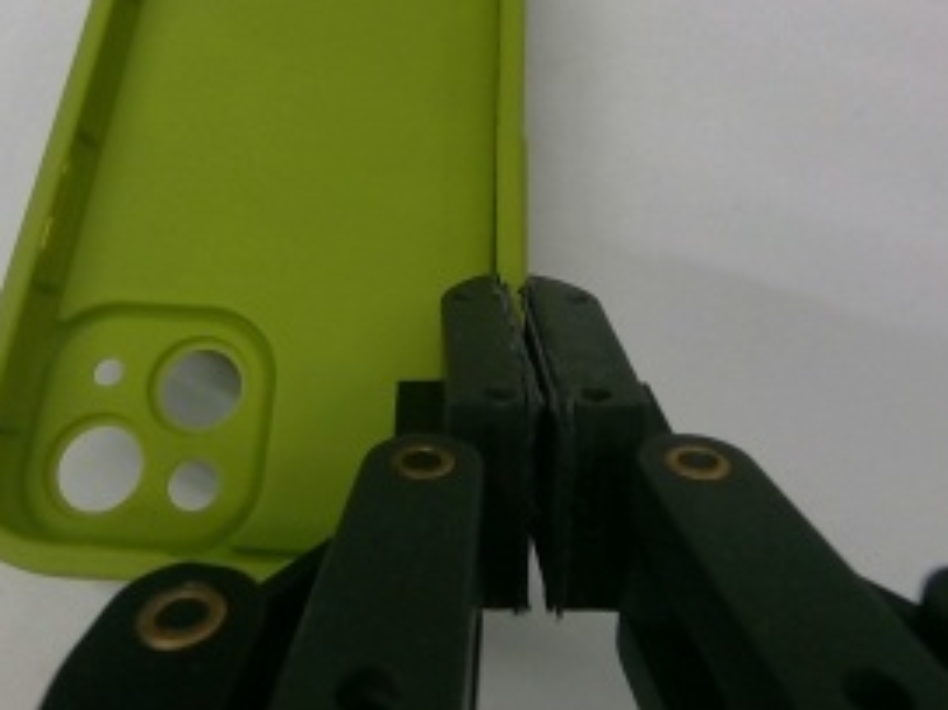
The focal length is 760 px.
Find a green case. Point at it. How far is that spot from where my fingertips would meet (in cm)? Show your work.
Where the fingertips would meet: pixel (505, 351), depth: about 11.2 cm
Green case: pixel (281, 180), depth: about 12.0 cm
Forward = object depth - fingertip depth = 12.0 - 11.2 = 0.8 cm
Right of the fingertips: about -3.5 cm
Down from the fingertips: about -2.7 cm
Distance = sqrt(forward^2 + right^2 + down^2) = sqrt(0.8^2 + (-3.5)^2 + (-2.7)^2) = 4.5 cm
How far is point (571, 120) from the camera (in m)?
0.153
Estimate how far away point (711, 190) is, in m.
0.146
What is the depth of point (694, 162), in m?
0.148
